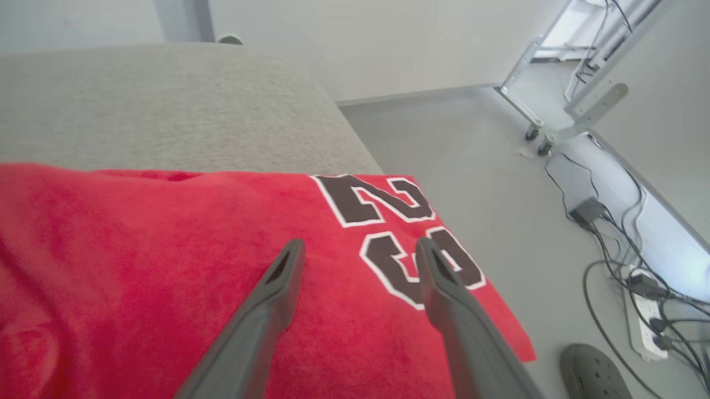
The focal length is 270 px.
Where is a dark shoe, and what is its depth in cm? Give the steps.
Location: (588, 377)
Edges: (560, 371), (618, 371)
Size in the image = 618 − 560 = 58 px
Actual size ≈ 9.5 cm
Depth = focal length × actual size ÷ size in the image = 270 × 9.5 ÷ 58 = 44.2 cm
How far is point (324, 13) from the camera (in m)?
0.530
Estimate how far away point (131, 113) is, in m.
0.212
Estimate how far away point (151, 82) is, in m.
0.239
